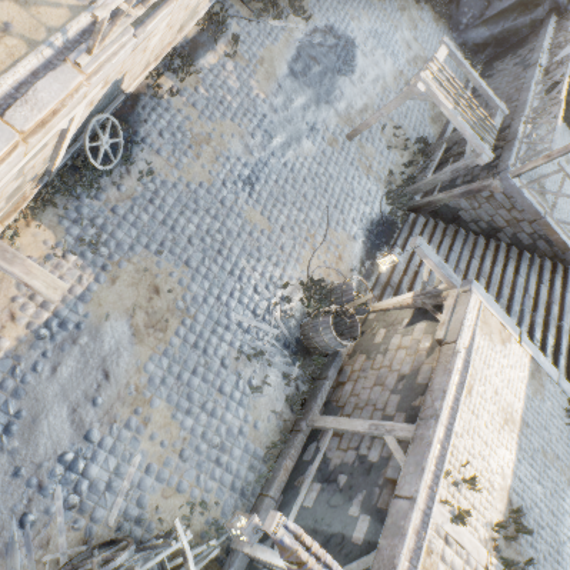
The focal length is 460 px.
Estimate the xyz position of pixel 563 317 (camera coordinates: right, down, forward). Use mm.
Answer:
(7309, 757, 13363)

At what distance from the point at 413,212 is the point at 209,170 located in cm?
759

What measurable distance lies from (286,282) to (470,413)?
4.74 metres

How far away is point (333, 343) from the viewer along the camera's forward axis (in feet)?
35.8

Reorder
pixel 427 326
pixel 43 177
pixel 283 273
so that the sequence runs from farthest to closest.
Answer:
pixel 283 273 → pixel 427 326 → pixel 43 177

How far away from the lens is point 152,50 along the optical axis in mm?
9606

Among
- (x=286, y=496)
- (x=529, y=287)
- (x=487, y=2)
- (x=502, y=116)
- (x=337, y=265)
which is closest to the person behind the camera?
(x=286, y=496)

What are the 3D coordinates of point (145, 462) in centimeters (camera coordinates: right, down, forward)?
(-262, 321, 859)

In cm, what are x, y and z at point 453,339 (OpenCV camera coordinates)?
(328, 101, 978)

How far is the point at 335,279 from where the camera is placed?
42.1ft

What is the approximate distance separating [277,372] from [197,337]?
215cm

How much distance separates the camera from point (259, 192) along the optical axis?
39.5 ft

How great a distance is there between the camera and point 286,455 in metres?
10.1

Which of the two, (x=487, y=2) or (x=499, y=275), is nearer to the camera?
(x=499, y=275)

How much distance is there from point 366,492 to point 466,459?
185cm

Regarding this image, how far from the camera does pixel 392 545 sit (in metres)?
7.45

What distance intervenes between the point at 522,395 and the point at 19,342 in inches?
392

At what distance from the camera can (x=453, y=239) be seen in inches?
591

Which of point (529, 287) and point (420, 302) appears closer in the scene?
point (420, 302)

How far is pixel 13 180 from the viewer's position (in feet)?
21.5

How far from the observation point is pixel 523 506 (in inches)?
370

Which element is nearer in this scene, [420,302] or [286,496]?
[286,496]

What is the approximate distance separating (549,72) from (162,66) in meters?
14.3
